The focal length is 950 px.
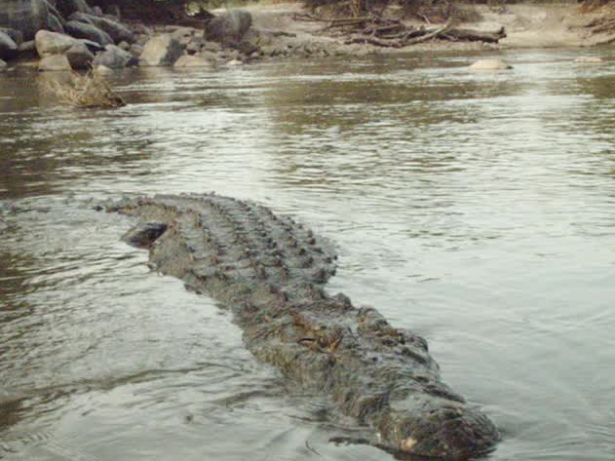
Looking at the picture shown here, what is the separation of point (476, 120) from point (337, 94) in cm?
553

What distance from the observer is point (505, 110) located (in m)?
14.0

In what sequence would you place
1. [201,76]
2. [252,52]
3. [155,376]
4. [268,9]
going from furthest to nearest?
[268,9] → [252,52] → [201,76] → [155,376]

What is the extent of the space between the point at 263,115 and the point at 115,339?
10.4m

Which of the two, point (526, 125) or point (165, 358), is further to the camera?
point (526, 125)

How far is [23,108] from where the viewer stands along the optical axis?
15.5 metres

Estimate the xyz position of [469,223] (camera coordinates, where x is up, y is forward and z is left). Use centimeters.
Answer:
(5, 659, -110)

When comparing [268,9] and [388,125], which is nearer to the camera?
[388,125]

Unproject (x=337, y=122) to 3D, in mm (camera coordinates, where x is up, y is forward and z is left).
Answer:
(1517, 13368, -415)

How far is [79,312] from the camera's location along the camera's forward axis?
475 cm

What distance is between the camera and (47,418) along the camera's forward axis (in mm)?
3464

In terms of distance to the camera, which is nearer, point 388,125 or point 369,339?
point 369,339

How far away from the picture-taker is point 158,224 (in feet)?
21.2

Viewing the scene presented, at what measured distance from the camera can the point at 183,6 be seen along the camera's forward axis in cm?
4153

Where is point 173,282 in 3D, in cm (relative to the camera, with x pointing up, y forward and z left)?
(-29, 535, 76)

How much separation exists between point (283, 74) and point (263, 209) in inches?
722

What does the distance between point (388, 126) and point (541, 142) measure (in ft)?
8.92

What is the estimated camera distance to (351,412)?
347cm

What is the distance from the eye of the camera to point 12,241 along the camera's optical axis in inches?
248

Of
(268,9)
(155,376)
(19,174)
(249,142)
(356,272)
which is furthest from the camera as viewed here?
(268,9)

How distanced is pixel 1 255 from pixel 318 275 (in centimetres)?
213

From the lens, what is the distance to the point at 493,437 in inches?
128

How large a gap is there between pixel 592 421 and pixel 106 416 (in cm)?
175
